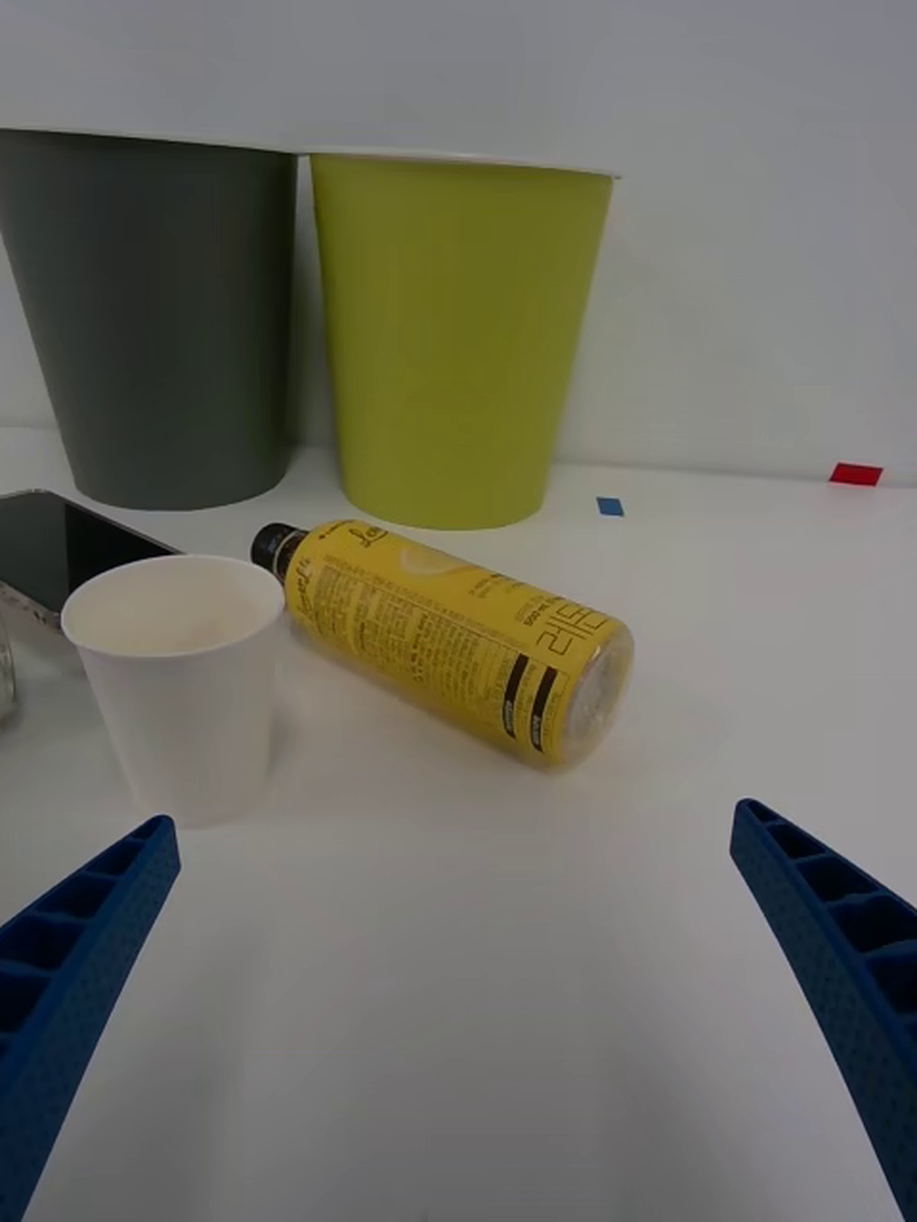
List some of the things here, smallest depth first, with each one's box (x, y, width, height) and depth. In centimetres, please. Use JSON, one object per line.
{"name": "white paper cup", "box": [61, 556, 224, 269], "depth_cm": 22.9}
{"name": "yellow bottle", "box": [252, 519, 382, 247], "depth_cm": 29.0}
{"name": "black smartphone", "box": [0, 491, 176, 139], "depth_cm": 39.6}
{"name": "yellow-green bin", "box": [311, 153, 302, 376], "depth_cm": 44.2}
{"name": "dark gray bin", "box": [0, 130, 298, 380], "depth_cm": 44.2}
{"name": "blue tape piece", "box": [596, 496, 29, 21], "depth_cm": 59.4}
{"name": "red tape piece", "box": [829, 462, 56, 25], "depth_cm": 68.9}

